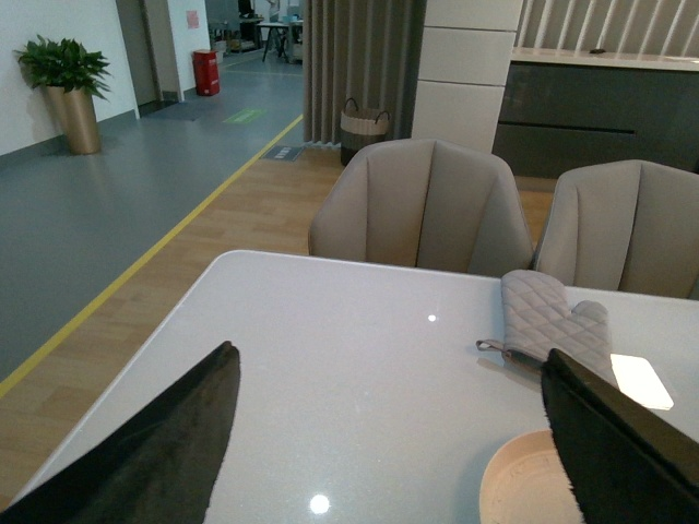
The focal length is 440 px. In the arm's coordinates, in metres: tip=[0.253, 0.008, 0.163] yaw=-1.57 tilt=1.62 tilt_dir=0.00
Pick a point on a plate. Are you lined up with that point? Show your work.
Plate: at (525, 485)
Where the gripper would land, going straight down: below the picture
Offset right in the picture ≈ 0.180 m
Offset up in the picture ≈ 0.201 m
Picture right, in the arm's axes = (cos(yaw), sin(yaw)) = (cos(-1.57), sin(-1.57)) = (0.001, -1.000)
Picture up, in the arm's axes = (-sin(yaw), cos(yaw)) = (1.000, 0.001)
Move = offset right × picture right + offset up × picture up = 0.180 × (0.001, -1.000) + 0.201 × (1.000, 0.001) = (0.201, -0.180) m
Goal = tip + move = (0.253, 0.008) + (0.201, -0.180) = (0.454, -0.172) m
Length of the move = √(0.201² + (-0.180)²) = 0.270 m
Lined up (within 0.02 m)? 0.270 ≥ 0.02, so no
